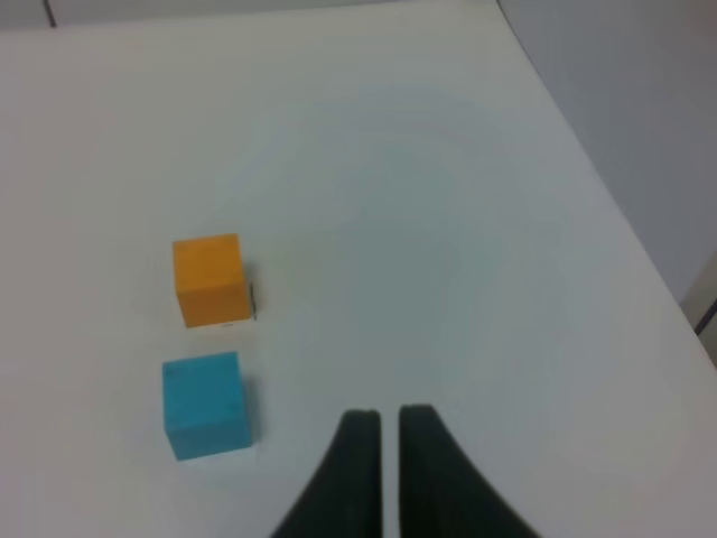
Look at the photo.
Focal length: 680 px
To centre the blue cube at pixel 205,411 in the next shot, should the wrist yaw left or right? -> left
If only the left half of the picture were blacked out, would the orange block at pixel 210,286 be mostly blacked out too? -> yes
